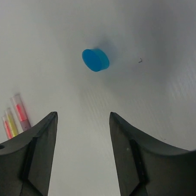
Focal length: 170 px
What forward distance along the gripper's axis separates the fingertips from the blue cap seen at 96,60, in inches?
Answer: around 2 inches
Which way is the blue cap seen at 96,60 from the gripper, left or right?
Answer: right
